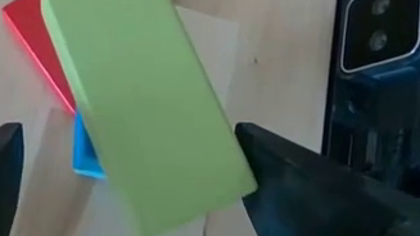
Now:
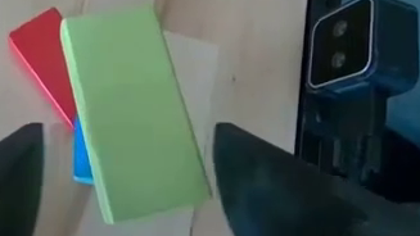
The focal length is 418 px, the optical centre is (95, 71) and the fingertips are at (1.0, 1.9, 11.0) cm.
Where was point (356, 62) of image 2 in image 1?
[401, 43]
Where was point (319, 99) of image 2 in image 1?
[352, 85]
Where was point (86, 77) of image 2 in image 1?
[77, 54]
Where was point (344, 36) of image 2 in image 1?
[386, 14]
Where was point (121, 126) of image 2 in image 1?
[128, 113]
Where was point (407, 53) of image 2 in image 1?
out of view
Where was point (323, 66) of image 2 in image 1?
[358, 48]
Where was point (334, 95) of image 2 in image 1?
[372, 81]
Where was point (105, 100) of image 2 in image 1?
[107, 83]
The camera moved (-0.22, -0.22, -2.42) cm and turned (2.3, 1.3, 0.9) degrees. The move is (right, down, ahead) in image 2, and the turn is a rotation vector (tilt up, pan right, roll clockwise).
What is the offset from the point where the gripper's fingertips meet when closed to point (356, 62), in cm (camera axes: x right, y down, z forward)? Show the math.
In image 1: (401, 43)
Lens distortion: small
Without the rotation = (401, 43) rotated by (-2.3, -1.3, -0.9) degrees = (386, 55)
Disparity in x = 386 − 356 = 30 px
Pixels from centre = 386 − 95 = 291 px
Depth = (focal length × move right − pixels from centre × move ahead) ÷ disparity = (418 × (-0.22) − 291 × (-2.42)) ÷ 30 = (-91.96 − (-704.22)) ÷ 30 = 612.26 ÷ 30 = 20.4 cm
Right of the camera ≈ 12.9 cm
Down from the camera ≈ -0.5 cm
From the fingertips = (right, down, depth) − fingertips = (12.9, -0.5, 20.4) − (1.0, 1.9, 11.0) = (11.9, -2.4, 9.4) cm
Between the fingers? no
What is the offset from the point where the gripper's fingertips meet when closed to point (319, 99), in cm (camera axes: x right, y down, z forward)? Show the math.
In image 1: (352, 85)
Lens distortion: small
Without the rotation = (352, 85) rotated by (-2.3, -1.3, -0.9) degrees = (340, 98)
Disparity in x = 340 − 319 = 21 px
Pixels from centre = 340 − 95 = 245 px
Depth = (focal length × move right − pixels from centre × move ahead) ÷ disparity = (418 × (-0.22) − 245 × (-2.42)) ÷ 21 = (-91.96 − (-592.9)) ÷ 21 = 500.94 ÷ 21 = 23.9 cm
Right of the camera = (x − centre x) × depth ÷ focal length = (319 − 95) × 23.9 ÷ 418 = 12.8 cm
Down from the camera = (y − centre y) × depth ÷ focal length = (99 − 71) × 23.9 ÷ 418 = 1.6 cm
From the fingertips = (right, down, depth) − fingertips = (12.8, 1.6, 23.9) − (1.0, 1.9, 11.0) = (11.8, -0.3, 12.9) cm
Between the fingers? no
